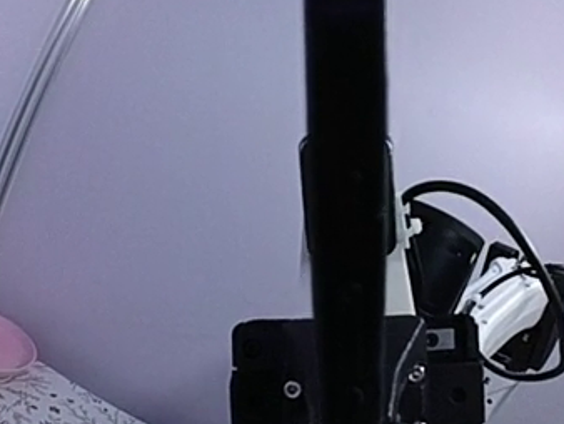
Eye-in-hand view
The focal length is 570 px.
Compute the depth difference, the surface at (252, 294) minus the surface at (55, 416). Measure in cm. Digits only.
Answer: 12.2
the depth at the surface at (80, 343)? Measure in cm. Digits only.
Answer: 87.6
So how far away from us is the surface at (219, 274) in this picture? Measure in cm. Digits only.
Answer: 84.3
